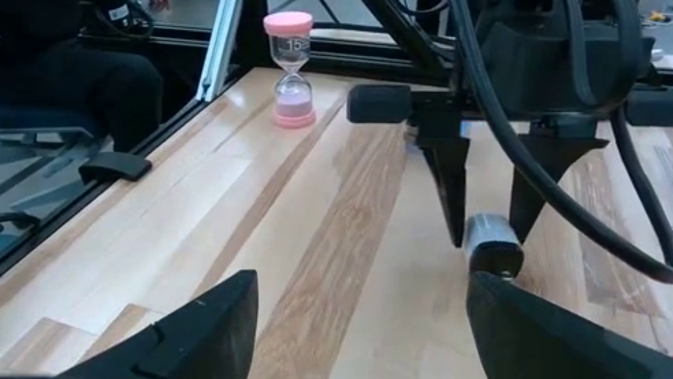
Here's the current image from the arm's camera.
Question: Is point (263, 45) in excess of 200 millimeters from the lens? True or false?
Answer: true

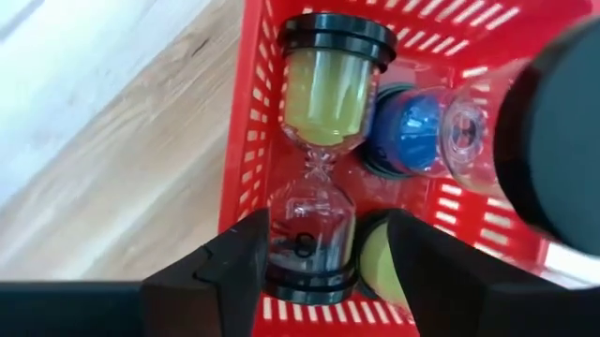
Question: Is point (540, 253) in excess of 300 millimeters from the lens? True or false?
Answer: false

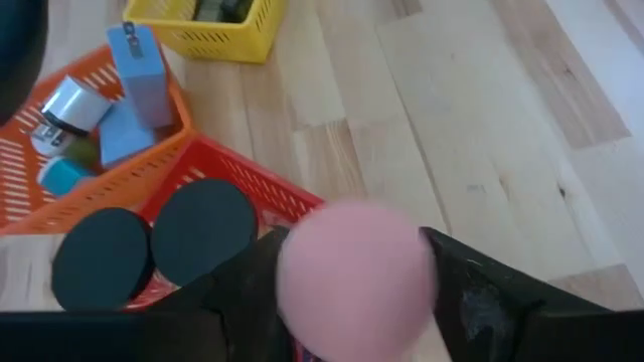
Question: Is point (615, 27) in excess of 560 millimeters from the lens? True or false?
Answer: false

